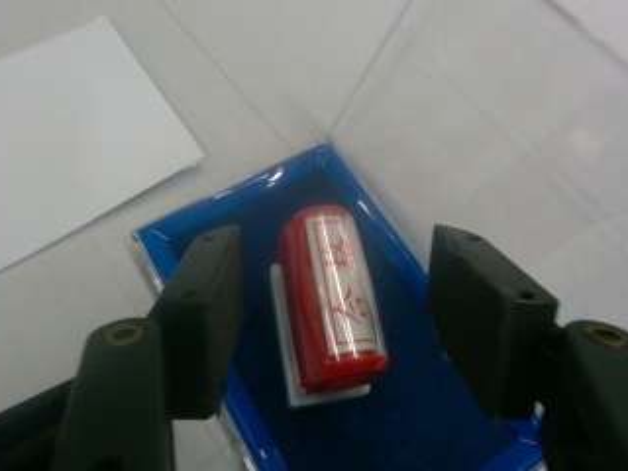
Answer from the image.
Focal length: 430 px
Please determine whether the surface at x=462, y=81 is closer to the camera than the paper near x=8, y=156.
nope
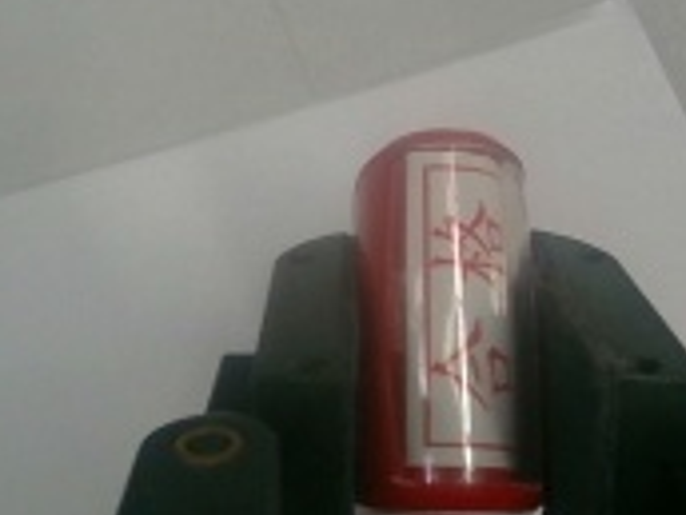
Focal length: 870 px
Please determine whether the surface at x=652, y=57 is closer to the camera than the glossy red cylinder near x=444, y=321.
nope
